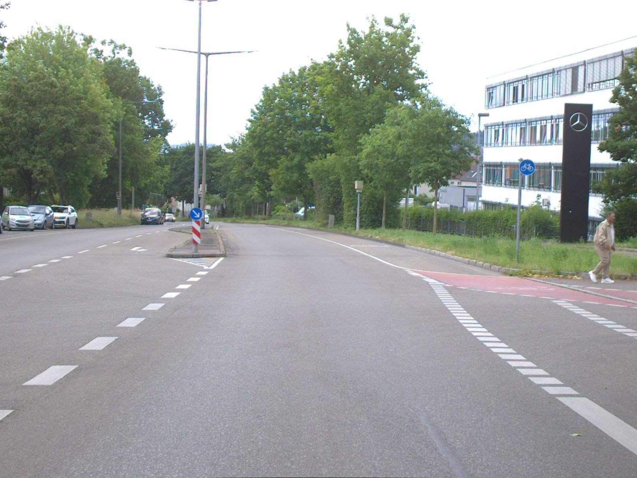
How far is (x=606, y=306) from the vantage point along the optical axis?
74.0ft

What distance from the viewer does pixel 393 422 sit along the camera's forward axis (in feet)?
31.7

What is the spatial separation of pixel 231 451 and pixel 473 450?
1.51m

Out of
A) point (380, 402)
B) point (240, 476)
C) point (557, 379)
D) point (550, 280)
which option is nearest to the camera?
point (240, 476)

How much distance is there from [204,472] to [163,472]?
24 centimetres

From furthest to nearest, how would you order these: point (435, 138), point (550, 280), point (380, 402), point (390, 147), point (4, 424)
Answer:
point (390, 147) → point (435, 138) → point (550, 280) → point (380, 402) → point (4, 424)

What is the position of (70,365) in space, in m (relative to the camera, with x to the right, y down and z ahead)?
(-2.37, 1.20, 13.05)

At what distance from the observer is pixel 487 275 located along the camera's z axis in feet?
107

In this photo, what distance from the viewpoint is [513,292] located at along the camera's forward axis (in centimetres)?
2637

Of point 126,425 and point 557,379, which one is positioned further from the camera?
point 557,379

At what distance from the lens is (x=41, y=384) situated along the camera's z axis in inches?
455

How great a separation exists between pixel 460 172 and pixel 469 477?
52.1 meters

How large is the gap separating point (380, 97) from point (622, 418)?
70.2 meters

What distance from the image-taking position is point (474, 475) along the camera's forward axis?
7.89m

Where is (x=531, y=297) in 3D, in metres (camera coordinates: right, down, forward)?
(3.91, 1.06, 25.05)

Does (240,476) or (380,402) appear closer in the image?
(240,476)

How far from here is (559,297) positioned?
2502 cm

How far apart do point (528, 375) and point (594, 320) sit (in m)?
7.01

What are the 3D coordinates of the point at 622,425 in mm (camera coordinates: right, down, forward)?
(2135, 1302, 9614)

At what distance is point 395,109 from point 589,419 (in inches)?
2777

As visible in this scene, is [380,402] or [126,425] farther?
[380,402]

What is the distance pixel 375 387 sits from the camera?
1167 centimetres

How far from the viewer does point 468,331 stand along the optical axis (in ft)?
56.7
